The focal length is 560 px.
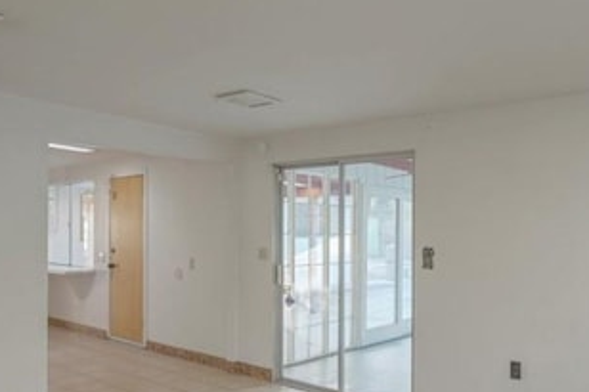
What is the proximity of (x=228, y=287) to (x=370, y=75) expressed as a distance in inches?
120

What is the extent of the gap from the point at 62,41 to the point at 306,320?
11.2 feet

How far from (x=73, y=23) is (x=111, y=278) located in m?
5.18

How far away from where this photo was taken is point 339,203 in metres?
4.99

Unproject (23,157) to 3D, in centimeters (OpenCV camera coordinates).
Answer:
(-185, -25, 408)

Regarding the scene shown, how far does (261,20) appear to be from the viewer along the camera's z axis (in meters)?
2.47

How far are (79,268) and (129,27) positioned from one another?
5.81m

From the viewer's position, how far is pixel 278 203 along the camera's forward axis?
532 cm

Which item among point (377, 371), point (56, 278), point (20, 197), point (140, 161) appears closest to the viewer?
point (20, 197)

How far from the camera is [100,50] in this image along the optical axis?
116 inches

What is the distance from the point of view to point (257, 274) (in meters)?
5.43

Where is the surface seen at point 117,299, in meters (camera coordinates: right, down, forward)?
(-2.17, 1.30, 7.15)

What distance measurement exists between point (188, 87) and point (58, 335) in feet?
17.6

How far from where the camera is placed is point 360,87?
3.49 metres

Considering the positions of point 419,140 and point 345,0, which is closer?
point 345,0

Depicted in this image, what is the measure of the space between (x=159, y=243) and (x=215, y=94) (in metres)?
3.13

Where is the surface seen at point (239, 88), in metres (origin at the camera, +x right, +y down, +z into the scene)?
(-0.33, -0.66, 3.61)

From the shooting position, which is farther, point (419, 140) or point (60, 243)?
point (60, 243)

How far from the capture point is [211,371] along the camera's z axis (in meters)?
5.62

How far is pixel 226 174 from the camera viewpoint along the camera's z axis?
5.74 meters

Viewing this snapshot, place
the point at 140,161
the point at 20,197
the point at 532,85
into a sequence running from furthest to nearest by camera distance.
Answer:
the point at 140,161 > the point at 20,197 > the point at 532,85

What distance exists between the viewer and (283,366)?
5.31 metres

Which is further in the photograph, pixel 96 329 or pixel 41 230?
pixel 96 329
